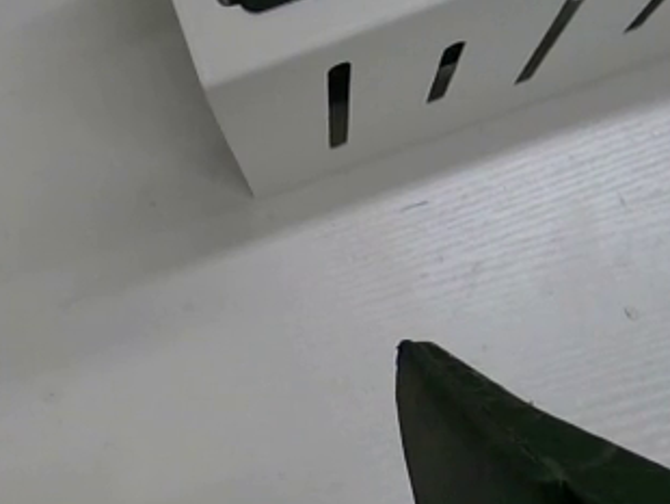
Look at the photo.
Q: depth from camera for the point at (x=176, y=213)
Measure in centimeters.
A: 31.4 centimeters
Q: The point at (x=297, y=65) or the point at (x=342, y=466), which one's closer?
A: the point at (x=297, y=65)
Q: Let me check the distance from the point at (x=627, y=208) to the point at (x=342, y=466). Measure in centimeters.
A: 13.5 centimeters
